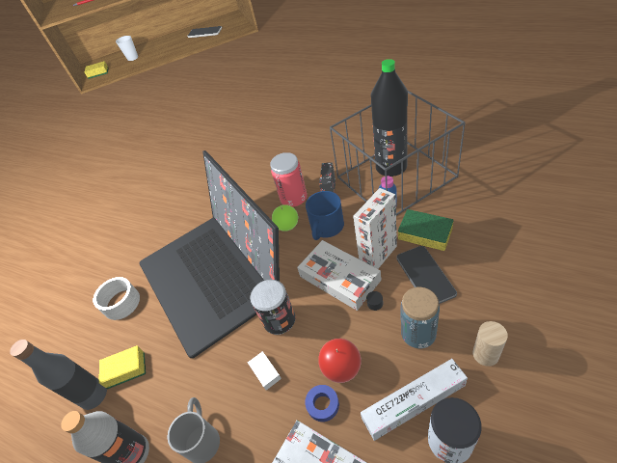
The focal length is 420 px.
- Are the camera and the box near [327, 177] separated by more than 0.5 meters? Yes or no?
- yes
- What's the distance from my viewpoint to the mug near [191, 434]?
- The mug near [191, 434] sits about 0.802 meters away.
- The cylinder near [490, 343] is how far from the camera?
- Approximately 0.733 meters.
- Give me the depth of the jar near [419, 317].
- Maybe 0.747 meters.
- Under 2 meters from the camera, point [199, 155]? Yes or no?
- yes
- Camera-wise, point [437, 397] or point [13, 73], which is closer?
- Point [437, 397] sits closer.
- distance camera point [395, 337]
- That's 0.863 meters.
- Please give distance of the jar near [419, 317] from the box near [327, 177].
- Just about 0.484 meters.
